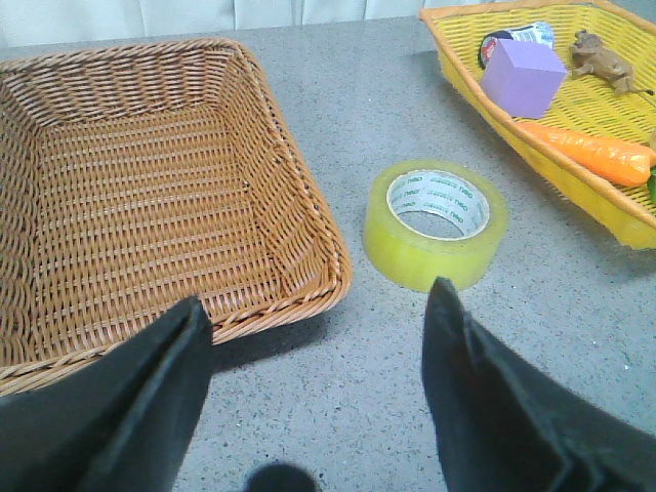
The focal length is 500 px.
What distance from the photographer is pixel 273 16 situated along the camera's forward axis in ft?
2.243

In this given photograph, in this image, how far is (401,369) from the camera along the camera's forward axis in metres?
0.350

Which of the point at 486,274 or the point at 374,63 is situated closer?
the point at 486,274

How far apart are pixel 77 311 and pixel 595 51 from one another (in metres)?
0.632

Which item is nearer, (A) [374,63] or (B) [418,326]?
(B) [418,326]

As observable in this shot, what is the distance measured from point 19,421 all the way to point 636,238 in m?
0.428

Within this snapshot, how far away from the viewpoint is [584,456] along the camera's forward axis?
63 mm

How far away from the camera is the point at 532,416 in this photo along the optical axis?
7.2 centimetres

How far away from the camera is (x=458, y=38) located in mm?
616

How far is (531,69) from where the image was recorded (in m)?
0.517

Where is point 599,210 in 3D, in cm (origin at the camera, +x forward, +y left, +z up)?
(41.0, -21.9, 1.0)

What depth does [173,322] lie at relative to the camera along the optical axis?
3.90 inches

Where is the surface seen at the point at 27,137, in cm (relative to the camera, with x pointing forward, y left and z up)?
(45.7, 27.2, 7.7)

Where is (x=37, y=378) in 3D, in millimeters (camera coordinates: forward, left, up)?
(258, 148, -79)

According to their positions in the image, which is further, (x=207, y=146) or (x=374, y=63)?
(x=374, y=63)

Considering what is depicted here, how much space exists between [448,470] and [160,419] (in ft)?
0.183

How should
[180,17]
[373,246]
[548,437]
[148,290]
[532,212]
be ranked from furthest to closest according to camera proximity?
[180,17] > [532,212] > [373,246] > [148,290] > [548,437]

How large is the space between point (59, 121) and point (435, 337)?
19.29 inches

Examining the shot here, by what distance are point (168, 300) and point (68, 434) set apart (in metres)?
0.308

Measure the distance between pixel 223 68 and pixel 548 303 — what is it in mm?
375

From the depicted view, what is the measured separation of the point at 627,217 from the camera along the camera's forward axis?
37.9 centimetres

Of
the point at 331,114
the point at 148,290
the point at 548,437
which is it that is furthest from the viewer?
the point at 331,114

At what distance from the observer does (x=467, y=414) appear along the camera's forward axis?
9.1cm
